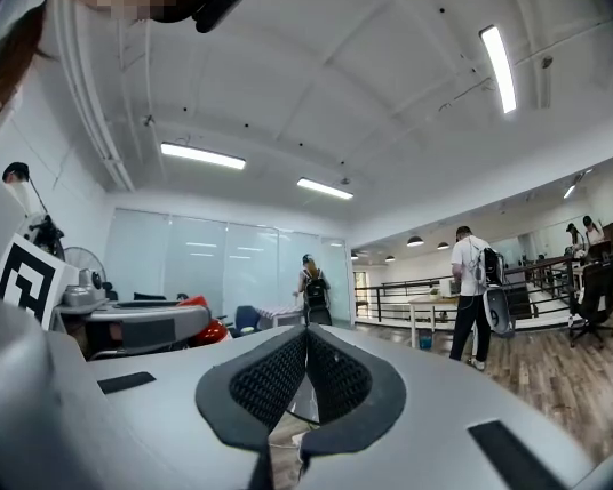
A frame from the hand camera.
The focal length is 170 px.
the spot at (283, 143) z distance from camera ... 2921 mm
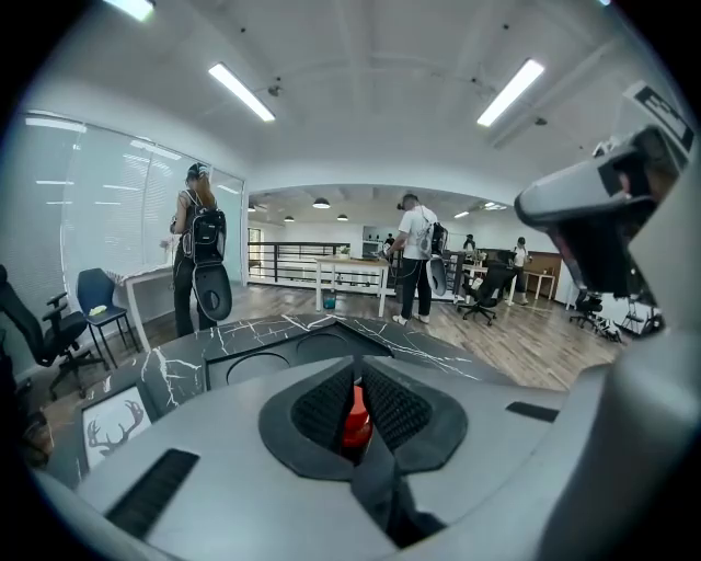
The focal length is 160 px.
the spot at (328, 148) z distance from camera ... 2724 mm
